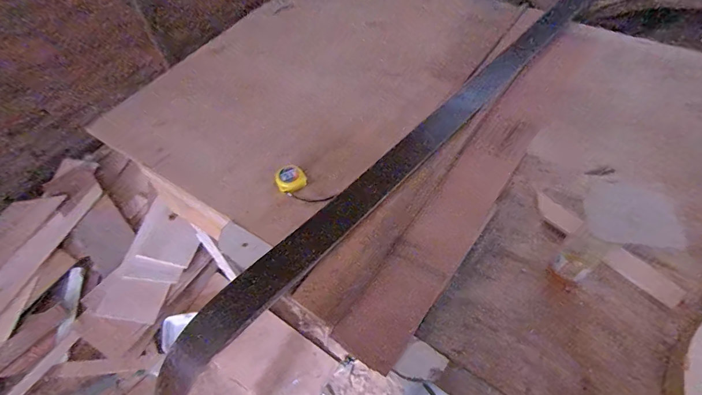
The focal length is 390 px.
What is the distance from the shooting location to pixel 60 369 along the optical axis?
1345 mm

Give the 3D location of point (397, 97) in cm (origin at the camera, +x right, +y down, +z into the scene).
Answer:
(12.9, -27.7, 108.4)

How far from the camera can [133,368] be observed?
1.39 m

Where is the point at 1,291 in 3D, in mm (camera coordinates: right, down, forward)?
(-1264, 339, 1407)

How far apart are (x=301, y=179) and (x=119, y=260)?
1101 millimetres

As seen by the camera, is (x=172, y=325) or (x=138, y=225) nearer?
(x=172, y=325)

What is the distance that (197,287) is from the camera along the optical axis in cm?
150.9

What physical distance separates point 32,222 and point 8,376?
556 millimetres

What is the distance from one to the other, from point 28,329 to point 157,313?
433mm

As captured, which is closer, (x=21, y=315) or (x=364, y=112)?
(x=364, y=112)

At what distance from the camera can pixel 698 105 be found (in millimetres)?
956

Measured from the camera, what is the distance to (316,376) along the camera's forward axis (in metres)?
1.36

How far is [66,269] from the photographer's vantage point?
4.911ft

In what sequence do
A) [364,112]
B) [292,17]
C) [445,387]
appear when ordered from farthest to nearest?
[445,387] → [364,112] → [292,17]

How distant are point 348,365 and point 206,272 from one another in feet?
2.13

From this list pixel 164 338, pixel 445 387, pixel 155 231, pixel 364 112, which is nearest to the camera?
pixel 364 112

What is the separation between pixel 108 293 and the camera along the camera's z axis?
4.782 ft

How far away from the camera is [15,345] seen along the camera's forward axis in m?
1.37

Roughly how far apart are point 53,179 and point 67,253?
0.30 m

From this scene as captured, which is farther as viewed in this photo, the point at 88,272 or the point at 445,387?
the point at 88,272

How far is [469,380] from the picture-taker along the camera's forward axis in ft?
4.22

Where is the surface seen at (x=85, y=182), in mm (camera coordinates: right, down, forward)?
(-1082, -60, 1584)

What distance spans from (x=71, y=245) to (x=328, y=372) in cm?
111.5
